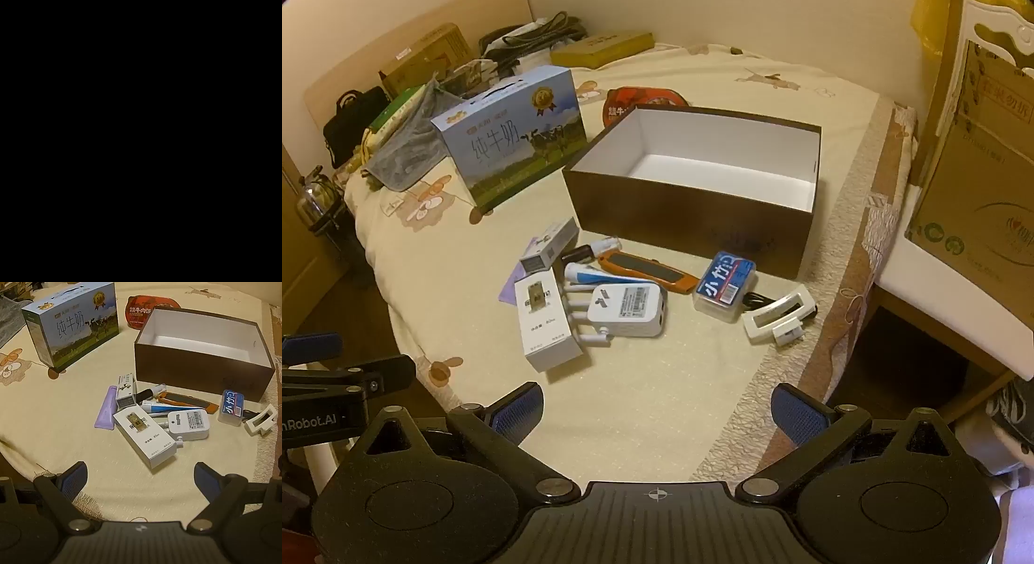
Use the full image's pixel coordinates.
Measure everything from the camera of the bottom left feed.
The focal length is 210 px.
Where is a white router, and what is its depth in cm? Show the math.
Pixel: (189, 424)
Opposite edges: (168, 427), (209, 423)
Span in pixels = sqrt((209 - 168)^2 + (427 - 423)^2) = 41 px
Actual span: about 8.9 cm
Depth = focal length * actual span / span in pixels = 210 * 8.9 / 41 = 45.6 cm
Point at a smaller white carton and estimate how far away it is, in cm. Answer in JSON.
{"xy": [125, 392], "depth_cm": 45.7}
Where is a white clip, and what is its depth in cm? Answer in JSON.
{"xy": [260, 420], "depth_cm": 45.5}
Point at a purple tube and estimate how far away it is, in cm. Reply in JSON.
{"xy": [106, 411], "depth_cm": 48.5}
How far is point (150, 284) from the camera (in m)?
1.063
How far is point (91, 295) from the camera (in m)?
0.533
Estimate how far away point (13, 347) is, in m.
0.728
